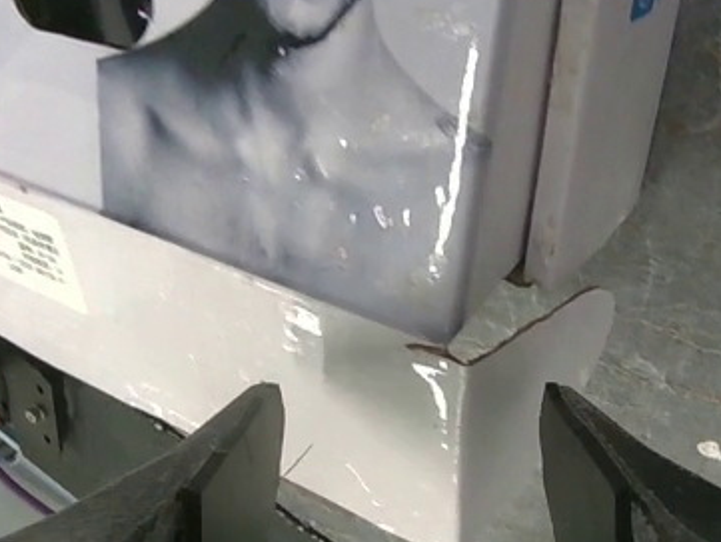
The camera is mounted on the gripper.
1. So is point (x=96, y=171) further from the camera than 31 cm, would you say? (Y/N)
N
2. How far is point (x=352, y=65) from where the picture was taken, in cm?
Close to 13.0 cm.
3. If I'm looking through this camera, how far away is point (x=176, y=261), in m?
I'd say 0.170 m.
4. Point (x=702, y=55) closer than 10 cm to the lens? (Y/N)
N
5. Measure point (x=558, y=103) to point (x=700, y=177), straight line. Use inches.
Approximately 2.7 in.
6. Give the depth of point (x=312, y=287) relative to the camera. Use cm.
Somewhere near 14.9 cm.
